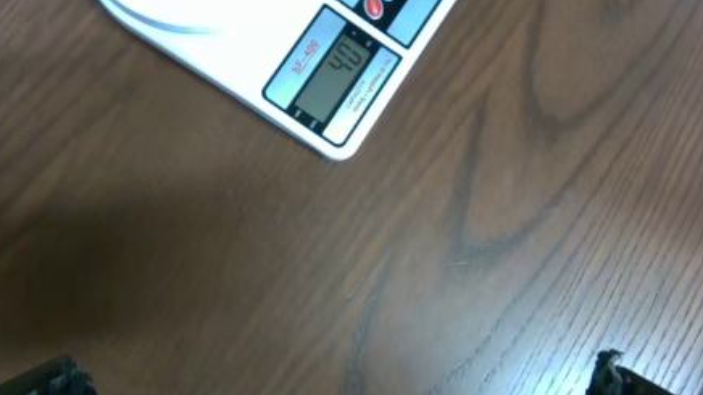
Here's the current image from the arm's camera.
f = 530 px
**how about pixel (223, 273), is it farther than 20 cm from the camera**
yes

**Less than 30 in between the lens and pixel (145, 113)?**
yes

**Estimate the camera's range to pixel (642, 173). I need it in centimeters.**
about 32.3 cm

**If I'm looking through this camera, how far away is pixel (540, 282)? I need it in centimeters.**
about 30.6 cm

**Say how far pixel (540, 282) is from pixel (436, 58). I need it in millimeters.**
about 150 mm

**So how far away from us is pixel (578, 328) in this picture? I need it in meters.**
about 0.302 m

